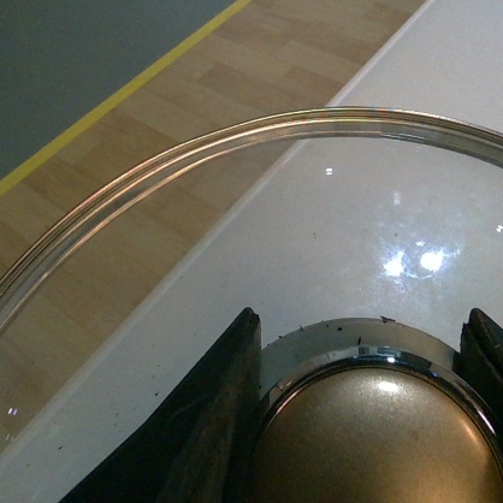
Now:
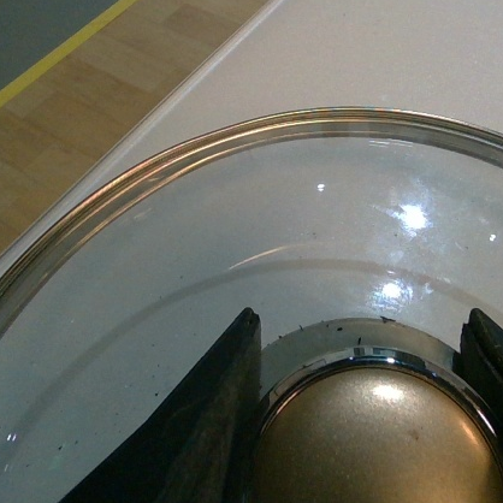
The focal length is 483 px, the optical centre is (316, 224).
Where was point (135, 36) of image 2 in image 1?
[173, 92]
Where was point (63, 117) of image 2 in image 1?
[107, 165]
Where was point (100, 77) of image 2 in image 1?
[141, 129]
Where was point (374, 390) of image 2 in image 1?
moved
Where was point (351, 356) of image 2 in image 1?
moved
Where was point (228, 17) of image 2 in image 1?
[256, 75]
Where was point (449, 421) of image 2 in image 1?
moved
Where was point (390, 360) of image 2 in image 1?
moved
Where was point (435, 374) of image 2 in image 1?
on the gripper
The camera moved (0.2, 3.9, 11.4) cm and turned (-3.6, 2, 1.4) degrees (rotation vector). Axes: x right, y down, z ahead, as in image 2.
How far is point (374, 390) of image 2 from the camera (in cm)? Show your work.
In image 1: it moved, so can't triangulate
Depth by eye ≈ 7.9 cm
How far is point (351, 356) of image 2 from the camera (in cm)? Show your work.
In image 1: it moved, so can't triangulate
Depth by eye ≈ 8.1 cm
